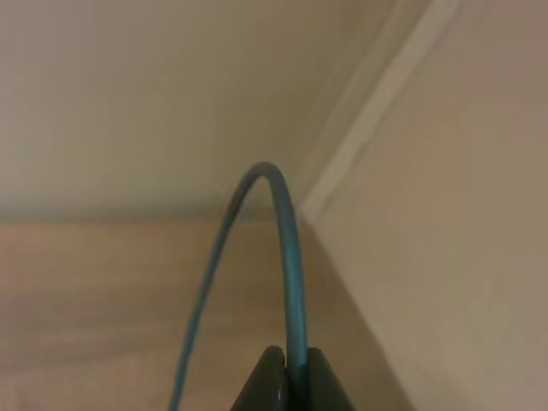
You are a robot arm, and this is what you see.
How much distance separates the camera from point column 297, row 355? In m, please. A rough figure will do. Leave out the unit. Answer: 0.08
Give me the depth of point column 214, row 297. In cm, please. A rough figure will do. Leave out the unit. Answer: 40
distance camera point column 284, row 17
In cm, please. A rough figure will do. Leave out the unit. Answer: 34
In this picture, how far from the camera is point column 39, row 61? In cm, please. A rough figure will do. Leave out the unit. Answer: 29
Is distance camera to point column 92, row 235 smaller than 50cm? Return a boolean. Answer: True
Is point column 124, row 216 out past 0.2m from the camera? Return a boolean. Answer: True
